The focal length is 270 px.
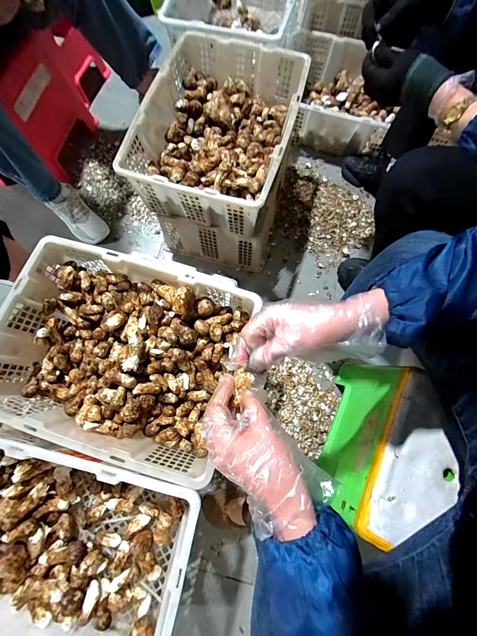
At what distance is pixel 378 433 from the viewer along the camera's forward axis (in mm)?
526

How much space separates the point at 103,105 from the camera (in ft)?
4.383

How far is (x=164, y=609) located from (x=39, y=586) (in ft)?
0.924

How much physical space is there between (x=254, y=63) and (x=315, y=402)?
3.375ft

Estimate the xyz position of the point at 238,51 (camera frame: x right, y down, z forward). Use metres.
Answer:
(0.001, -0.778, 0.779)

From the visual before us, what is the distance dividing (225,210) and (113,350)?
41.1cm

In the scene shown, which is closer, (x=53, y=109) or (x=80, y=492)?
(x=80, y=492)

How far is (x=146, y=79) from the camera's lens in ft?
3.087

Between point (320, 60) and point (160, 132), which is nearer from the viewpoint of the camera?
point (160, 132)

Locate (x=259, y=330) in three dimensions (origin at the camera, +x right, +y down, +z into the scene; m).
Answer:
(0.024, 0.014, 0.300)

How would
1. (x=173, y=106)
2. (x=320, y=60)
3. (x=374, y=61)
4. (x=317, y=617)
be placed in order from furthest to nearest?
1. (x=320, y=60)
2. (x=173, y=106)
3. (x=374, y=61)
4. (x=317, y=617)

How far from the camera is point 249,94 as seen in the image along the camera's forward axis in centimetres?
82.4

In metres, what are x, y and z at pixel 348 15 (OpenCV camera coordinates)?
(0.478, -1.310, 1.157)

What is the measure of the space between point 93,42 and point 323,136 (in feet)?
2.669

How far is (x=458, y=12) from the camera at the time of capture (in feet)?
1.540

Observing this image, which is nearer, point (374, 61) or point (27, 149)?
point (374, 61)

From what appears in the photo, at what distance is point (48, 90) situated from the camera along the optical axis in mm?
909

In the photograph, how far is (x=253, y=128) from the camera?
778 mm

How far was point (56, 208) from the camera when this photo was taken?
34.43 inches

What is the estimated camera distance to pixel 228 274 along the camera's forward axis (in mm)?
888

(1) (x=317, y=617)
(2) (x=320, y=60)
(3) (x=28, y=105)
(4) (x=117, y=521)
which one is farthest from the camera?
(2) (x=320, y=60)

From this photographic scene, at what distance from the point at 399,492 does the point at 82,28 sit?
1425mm

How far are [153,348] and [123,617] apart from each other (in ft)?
1.762
